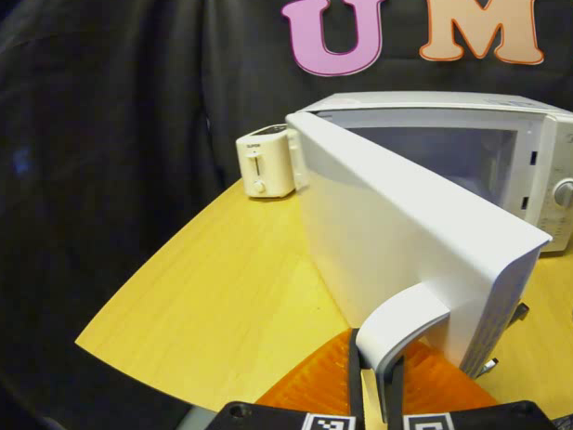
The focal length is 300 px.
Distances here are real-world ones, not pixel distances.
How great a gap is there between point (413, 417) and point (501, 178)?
1.221ft

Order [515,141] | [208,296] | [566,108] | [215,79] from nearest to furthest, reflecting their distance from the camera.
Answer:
[515,141]
[208,296]
[566,108]
[215,79]

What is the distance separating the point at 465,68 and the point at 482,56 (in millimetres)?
58

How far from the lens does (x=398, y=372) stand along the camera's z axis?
0.305 feet

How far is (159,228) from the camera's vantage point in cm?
73.5

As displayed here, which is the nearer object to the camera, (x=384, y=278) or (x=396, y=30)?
(x=384, y=278)

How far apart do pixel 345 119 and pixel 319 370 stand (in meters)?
0.295

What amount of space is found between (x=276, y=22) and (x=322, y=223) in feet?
2.342

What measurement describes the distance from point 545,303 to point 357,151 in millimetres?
296

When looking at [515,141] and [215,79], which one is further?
[215,79]

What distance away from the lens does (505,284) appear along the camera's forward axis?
72 millimetres

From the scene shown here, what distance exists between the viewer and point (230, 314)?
347 millimetres

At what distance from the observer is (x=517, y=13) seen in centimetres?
38.4

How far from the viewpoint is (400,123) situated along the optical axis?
0.303 m

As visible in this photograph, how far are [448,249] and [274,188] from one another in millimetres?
544

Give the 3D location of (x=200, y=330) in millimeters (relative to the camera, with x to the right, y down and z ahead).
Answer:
(-115, 155, 330)

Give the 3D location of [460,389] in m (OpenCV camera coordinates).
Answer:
(0.055, 0.073, 0.075)

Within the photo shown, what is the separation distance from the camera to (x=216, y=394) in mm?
239

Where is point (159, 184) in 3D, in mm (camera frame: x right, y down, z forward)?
(-345, -86, 738)

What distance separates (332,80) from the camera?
68.0 centimetres

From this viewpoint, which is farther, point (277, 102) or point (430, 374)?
point (277, 102)

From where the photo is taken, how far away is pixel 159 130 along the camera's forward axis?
2.371ft

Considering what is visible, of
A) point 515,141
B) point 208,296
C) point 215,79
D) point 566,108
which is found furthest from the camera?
point 215,79
